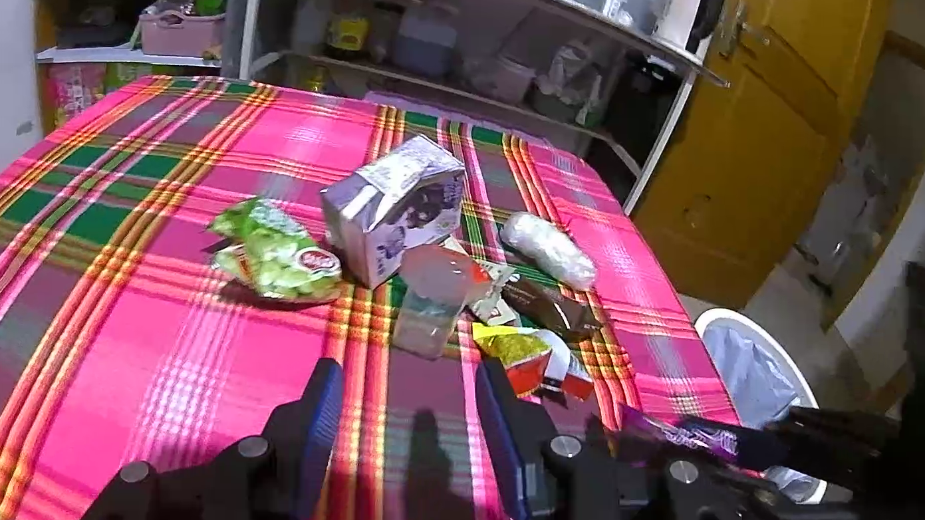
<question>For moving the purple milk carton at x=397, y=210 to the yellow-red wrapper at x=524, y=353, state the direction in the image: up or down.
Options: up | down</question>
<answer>down</answer>
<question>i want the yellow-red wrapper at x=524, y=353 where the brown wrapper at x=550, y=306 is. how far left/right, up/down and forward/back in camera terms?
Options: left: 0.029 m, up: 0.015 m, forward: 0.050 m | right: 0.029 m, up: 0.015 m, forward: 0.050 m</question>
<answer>right: 0.029 m, up: 0.015 m, forward: 0.050 m</answer>
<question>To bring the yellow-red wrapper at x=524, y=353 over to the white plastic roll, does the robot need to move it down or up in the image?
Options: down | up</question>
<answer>up</answer>
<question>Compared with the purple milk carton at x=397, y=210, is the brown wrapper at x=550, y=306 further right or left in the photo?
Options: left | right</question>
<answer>right</answer>
